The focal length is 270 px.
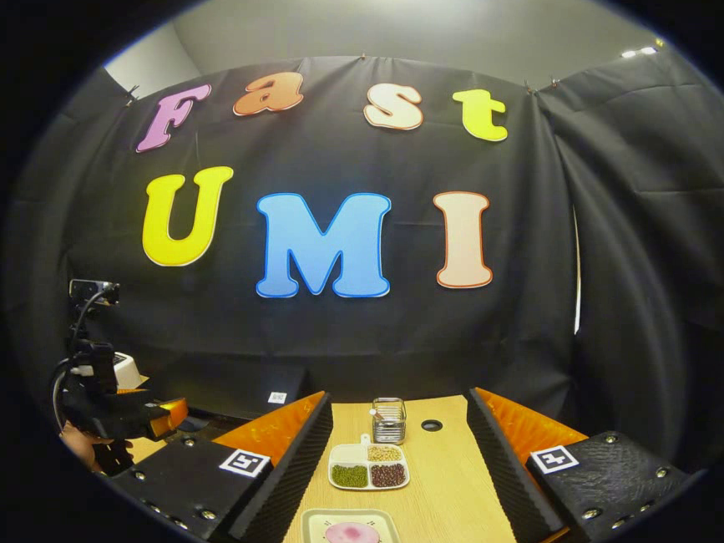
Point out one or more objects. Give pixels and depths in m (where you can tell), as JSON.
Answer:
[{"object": "oven", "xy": [252, 386], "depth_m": 0.439}, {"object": "small wire basket", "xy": [388, 419]}, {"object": "small square plate", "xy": [352, 535]}]

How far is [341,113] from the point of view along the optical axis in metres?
0.582

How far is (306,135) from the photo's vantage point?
0.584 metres

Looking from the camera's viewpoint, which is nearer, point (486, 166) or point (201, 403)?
point (201, 403)

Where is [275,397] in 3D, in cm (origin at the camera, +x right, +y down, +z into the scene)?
(-16.0, 24.8, 40.8)

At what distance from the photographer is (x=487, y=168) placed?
23.36 inches

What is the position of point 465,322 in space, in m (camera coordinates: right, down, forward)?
(0.257, 0.145, 0.617)

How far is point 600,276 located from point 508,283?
0.262 meters

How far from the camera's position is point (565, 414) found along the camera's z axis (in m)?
0.527

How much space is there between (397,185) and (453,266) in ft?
0.835

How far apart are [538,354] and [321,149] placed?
0.842m

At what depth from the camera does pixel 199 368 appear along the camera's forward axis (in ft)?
1.600

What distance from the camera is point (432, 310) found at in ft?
2.017

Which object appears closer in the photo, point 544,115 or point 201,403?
point 201,403

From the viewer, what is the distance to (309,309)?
0.609 m

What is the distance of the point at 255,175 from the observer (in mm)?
587

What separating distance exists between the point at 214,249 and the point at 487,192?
2.307 feet
